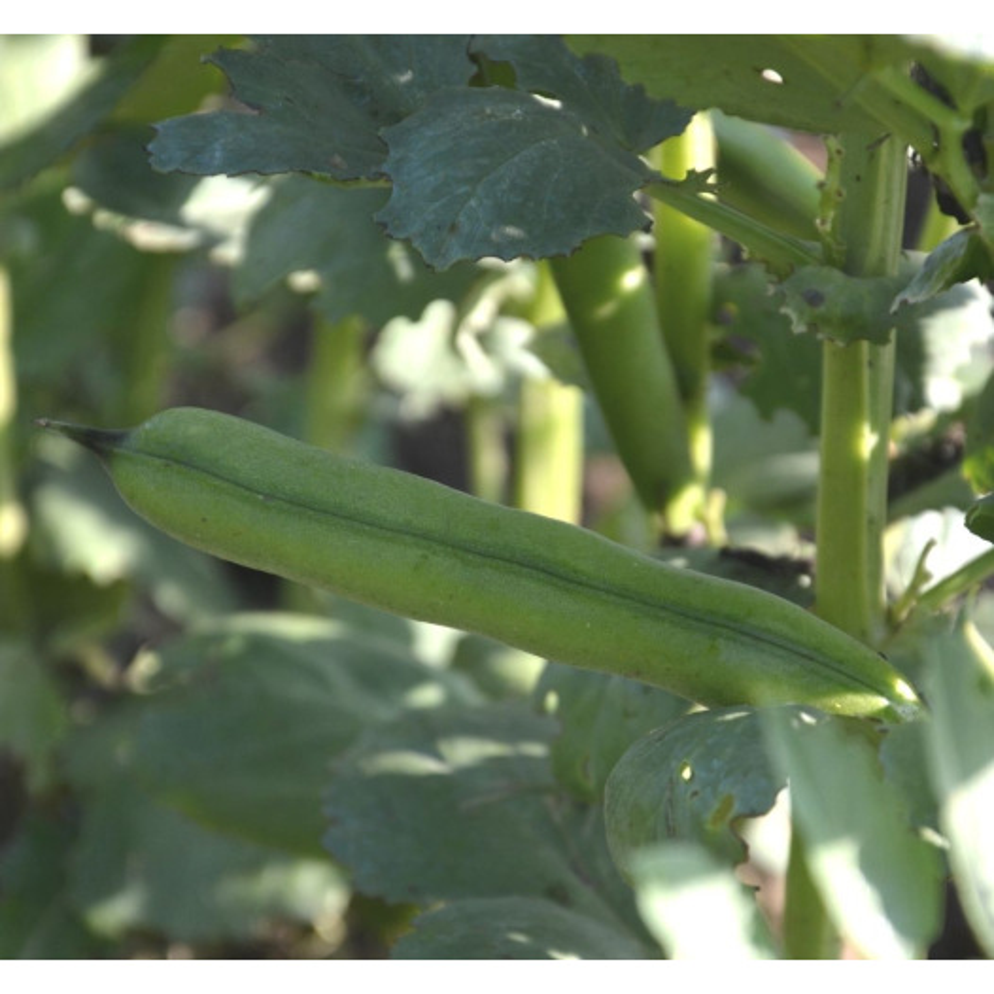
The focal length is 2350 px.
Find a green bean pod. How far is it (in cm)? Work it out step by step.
Position in the image: (479, 567)
Edges: (48, 424), (917, 703)
Apparent span = sqrt((917 - 48)^2 + (703 - 424)^2) = 913 px
Physical span ≈ 13.3 cm
Distance from the camera = focal length * physical span / apparent span = 2350 * 13.3 / 913 = 34.2 cm
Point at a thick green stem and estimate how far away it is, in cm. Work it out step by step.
Position in the image: (853, 446)
Edges: (807, 951), (875, 140)
Apparent span = sqrt((875 - 807)^2 + (951 - 140)^2) = 814 px
Physical span ≈ 12.7 cm
Distance from the camera = focal length * physical span / apparent span = 2350 * 12.7 / 814 = 36.7 cm
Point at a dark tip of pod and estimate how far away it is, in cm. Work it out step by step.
Position in the image: (87, 435)
Edges: (34, 422), (121, 445)
Apparent span = sqrt((121 - 34)^2 + (445 - 422)^2) = 90 px
Physical span ≈ 1.3 cm
Distance from the camera = focal length * physical span / apparent span = 2350 * 1.3 / 90 = 33.9 cm
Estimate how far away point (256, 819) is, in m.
0.54
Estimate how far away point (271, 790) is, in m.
0.55
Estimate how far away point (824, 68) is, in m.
0.33
